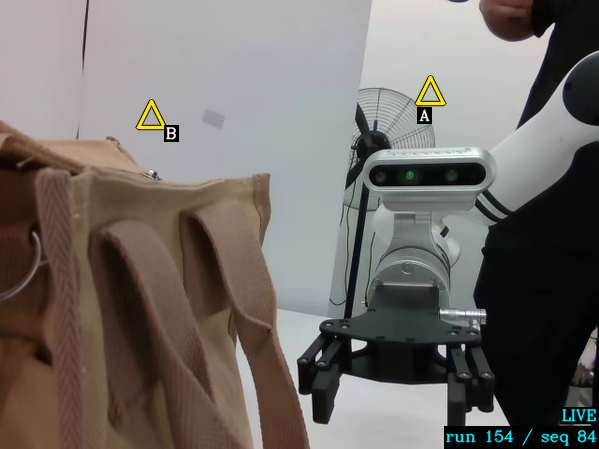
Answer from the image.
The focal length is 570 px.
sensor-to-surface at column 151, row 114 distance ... 0.84 m.
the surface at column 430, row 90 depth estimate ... 2.24 m.
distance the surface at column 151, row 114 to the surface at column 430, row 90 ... 1.63 m.
